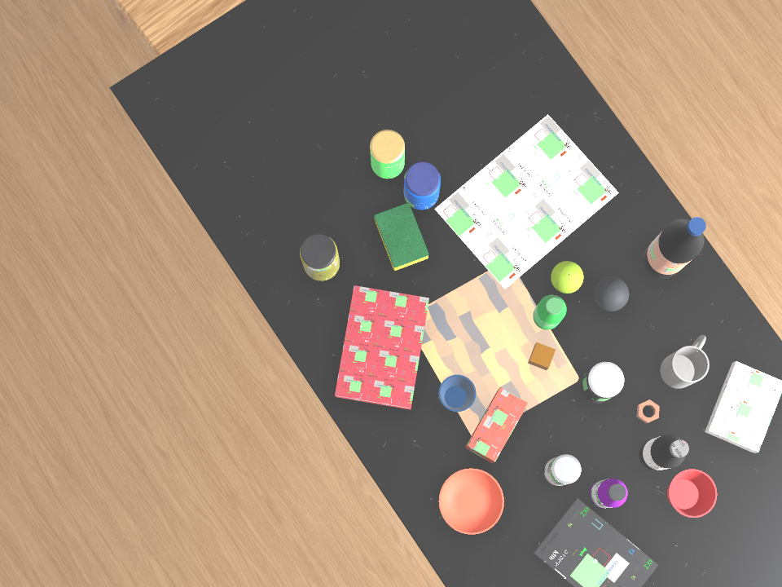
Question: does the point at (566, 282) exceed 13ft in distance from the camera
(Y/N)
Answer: N

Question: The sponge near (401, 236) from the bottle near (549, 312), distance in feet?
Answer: 1ft

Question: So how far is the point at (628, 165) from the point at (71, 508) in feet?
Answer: 5ft

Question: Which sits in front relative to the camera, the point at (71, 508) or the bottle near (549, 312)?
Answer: The bottle near (549, 312)

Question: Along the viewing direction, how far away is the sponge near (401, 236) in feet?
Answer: 8ft

